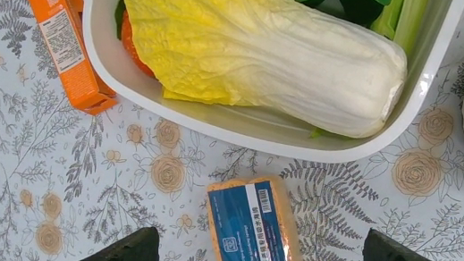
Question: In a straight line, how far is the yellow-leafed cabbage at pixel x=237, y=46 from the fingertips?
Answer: That's about 165 mm.

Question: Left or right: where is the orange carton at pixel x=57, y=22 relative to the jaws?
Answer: It's left for the orange carton at pixel x=57, y=22.

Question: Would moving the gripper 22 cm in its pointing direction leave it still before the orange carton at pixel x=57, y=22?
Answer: yes

